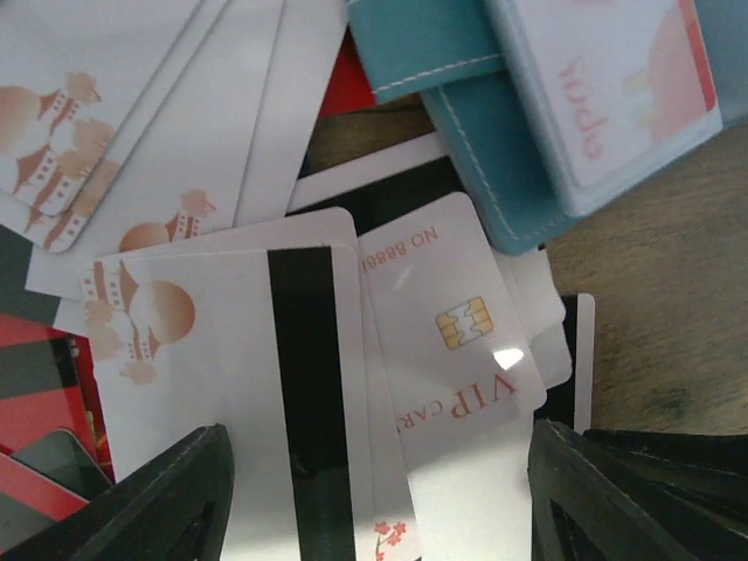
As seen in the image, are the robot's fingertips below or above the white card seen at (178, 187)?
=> Below.
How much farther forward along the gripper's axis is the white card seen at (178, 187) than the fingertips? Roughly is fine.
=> 2 cm.
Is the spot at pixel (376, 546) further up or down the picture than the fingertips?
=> Down.
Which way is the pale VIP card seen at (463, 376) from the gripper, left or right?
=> Right.
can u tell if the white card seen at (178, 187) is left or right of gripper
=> Left.
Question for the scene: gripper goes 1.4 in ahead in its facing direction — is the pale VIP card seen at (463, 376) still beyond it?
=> No.
